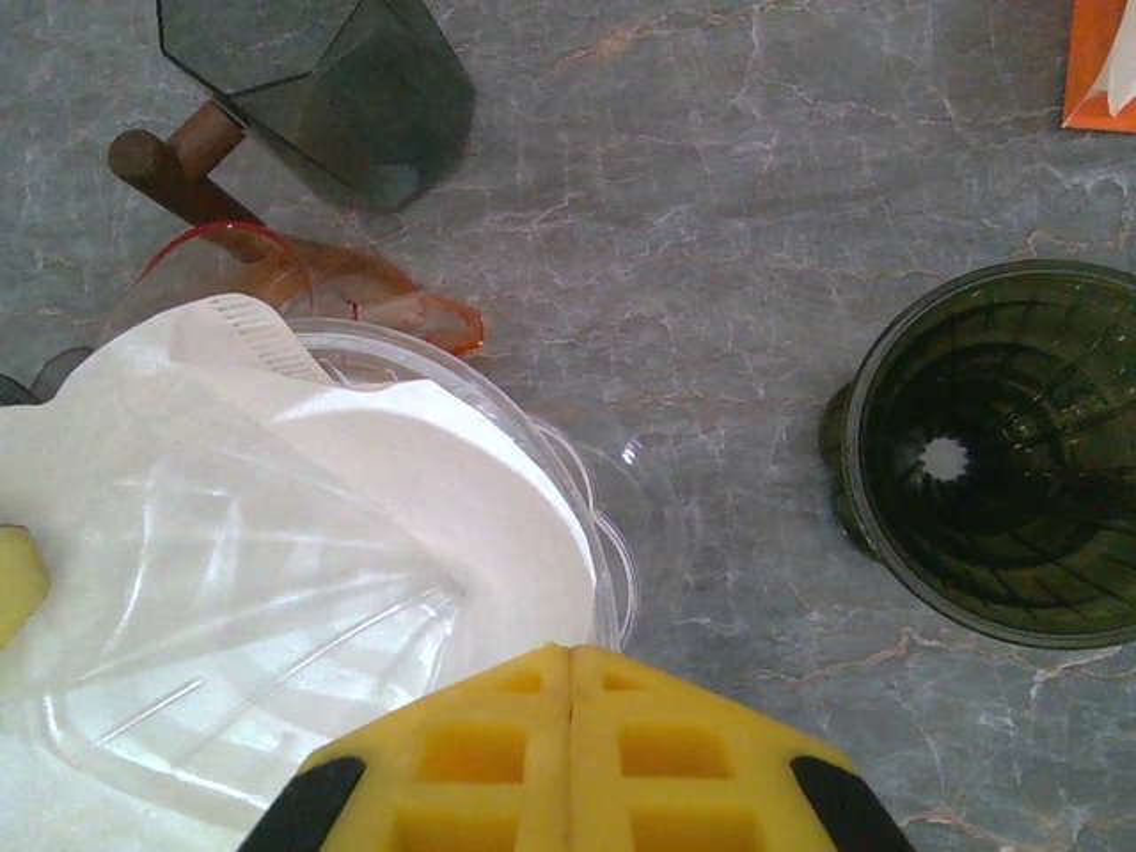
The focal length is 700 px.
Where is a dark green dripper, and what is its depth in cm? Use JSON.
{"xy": [994, 453], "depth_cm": 25.6}
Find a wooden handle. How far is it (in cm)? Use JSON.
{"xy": [164, 173], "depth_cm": 24.1}
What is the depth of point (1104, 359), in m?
0.20
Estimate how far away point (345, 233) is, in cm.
32.4
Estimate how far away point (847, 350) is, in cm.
27.8
